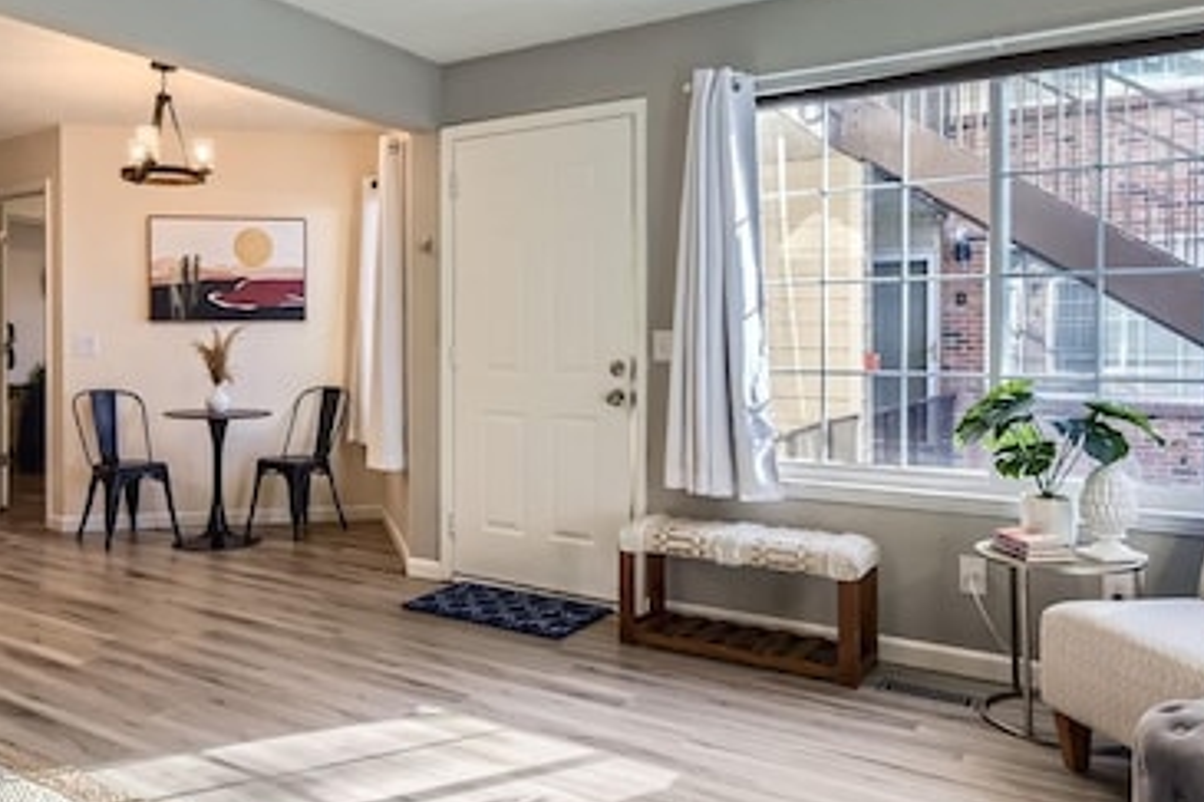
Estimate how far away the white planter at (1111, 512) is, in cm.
313.1
